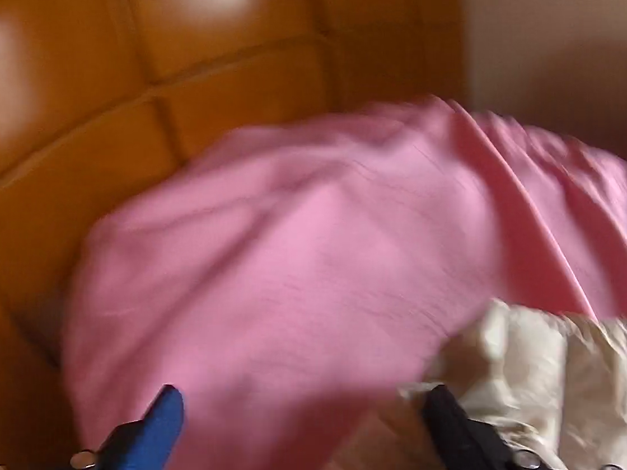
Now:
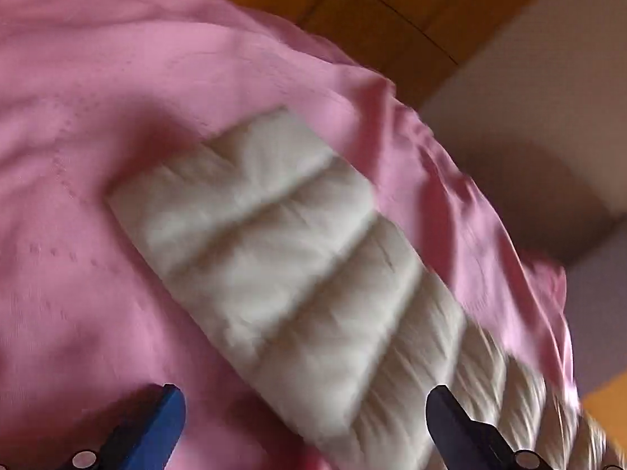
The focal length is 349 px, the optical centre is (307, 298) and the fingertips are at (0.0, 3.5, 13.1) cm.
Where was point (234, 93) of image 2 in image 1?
[396, 251]
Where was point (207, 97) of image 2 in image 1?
[380, 273]
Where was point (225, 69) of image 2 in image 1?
[365, 226]
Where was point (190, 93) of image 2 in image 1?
[363, 279]
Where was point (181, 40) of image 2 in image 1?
[310, 227]
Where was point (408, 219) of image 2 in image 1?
[580, 245]
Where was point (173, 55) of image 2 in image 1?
[317, 248]
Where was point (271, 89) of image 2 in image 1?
[412, 217]
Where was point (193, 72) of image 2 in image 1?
[348, 254]
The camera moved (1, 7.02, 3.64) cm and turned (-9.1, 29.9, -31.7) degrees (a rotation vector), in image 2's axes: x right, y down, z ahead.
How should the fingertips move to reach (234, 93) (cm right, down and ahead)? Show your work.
Match in image 1: (396, 251)
Lens distortion: too large to triangulate
Depth ≈ 20.4 cm
Right of the camera ≈ -5.0 cm
Down from the camera ≈ -14.0 cm
Offset = (right, down, depth) - fingertips = (-5.0, -14.0, 20.4) - (0.0, 3.5, 13.1) = (-5.0, -17.5, 7.3) cm
Between the fingers? no
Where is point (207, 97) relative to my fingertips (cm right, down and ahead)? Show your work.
Match in image 1: (380, 273)
Lens distortion: too large to triangulate
Depth ≈ 18.8 cm
Right of the camera ≈ -6.3 cm
Down from the camera ≈ -12.8 cm
Offset = (right, down, depth) - fingertips = (-6.3, -12.8, 18.8) - (0.0, 3.5, 13.1) = (-6.3, -16.3, 5.7) cm
Between the fingers? no
